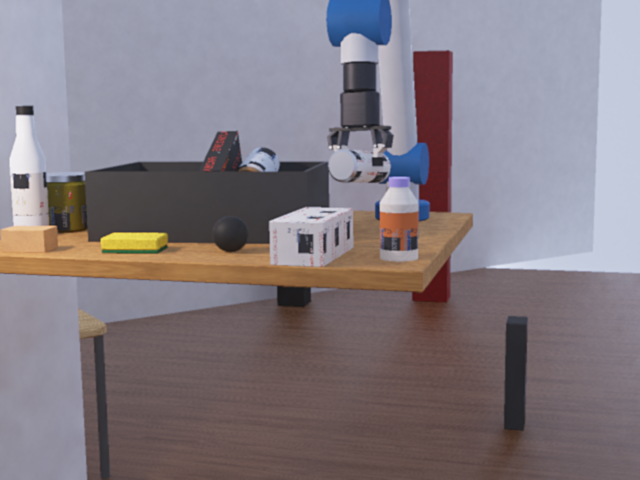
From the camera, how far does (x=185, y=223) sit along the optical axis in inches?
58.99

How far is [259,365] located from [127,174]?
234.1cm

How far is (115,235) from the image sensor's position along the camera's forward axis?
143.0 cm

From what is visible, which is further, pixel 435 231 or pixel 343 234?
pixel 435 231

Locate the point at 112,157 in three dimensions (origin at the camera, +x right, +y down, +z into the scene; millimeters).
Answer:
(-1027, -409, 4436)

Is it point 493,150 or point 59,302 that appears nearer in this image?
point 59,302

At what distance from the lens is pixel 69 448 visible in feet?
7.041

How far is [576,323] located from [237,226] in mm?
3351

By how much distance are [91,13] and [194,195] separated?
10.205ft

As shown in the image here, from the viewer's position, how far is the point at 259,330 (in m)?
4.333

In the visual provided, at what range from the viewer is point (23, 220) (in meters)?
1.569

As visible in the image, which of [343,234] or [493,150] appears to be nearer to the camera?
[343,234]

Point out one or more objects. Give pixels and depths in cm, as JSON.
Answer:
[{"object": "box", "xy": [29, 239], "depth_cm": 141.7}, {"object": "bottle", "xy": [399, 222], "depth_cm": 129.9}]

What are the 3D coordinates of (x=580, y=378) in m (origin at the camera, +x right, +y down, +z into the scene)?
(1.026, 0.545, 3.527)

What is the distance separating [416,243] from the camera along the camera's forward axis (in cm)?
131.7

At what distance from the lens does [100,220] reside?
1.520 meters

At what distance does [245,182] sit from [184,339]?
281.3 cm

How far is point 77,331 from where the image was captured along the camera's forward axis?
85.27 inches
